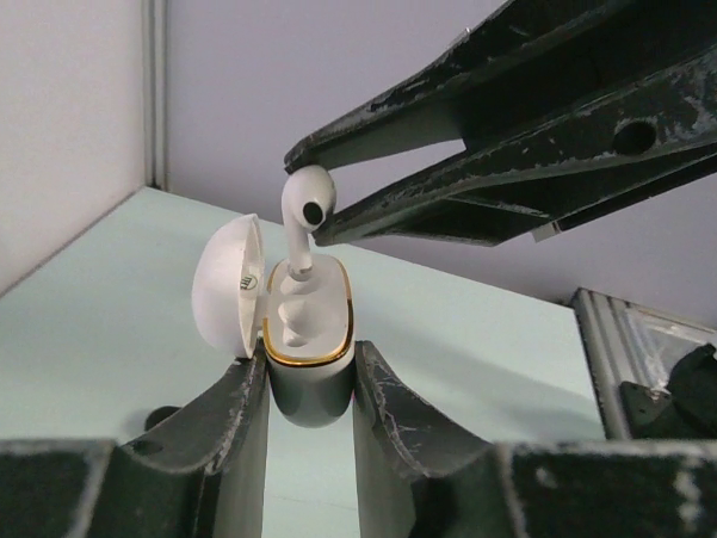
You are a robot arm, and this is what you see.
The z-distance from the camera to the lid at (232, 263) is 5 in.
